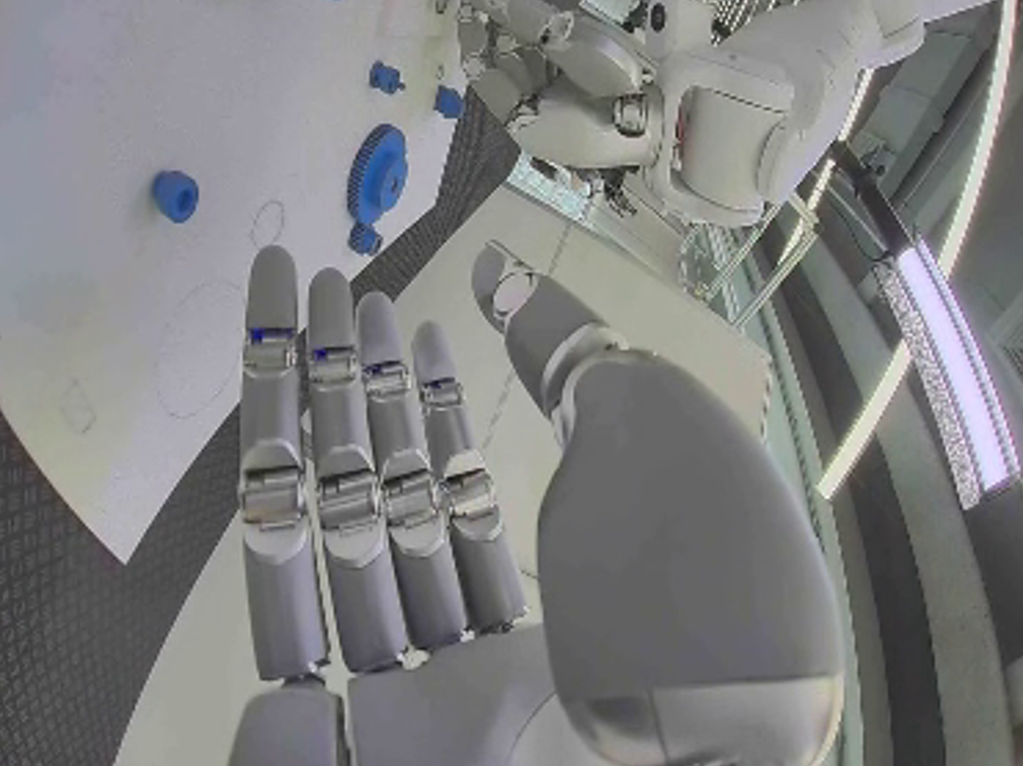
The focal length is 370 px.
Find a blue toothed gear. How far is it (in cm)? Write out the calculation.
Location: (379, 174)
Opposite edges: (353, 248), (393, 127)
Size in the image = √((393 − 353)² + (248 − 127)²) = 127 px
Physical size ≈ 8.0 cm
Distance = focal length × physical size / size in the image = 370 × 8.0 / 127 = 23.3 cm
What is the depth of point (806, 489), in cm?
188.4
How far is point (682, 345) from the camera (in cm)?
145.2
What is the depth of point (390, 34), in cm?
17.3
